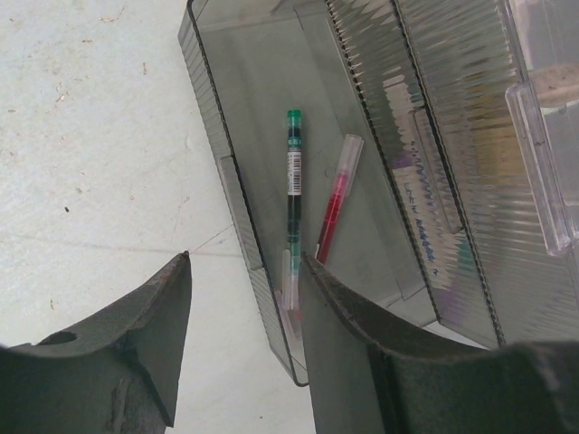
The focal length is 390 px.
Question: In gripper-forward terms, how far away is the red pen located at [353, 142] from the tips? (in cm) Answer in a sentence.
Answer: Counting only the direction the gripper points, the red pen located at [353, 142] is ahead of the jaw tips by 13.8 centimeters.

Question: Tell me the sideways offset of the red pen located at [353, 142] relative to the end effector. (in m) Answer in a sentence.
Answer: Compared with the fingertips, the red pen located at [353, 142] sits off to the side by 0.078 meters to the right.

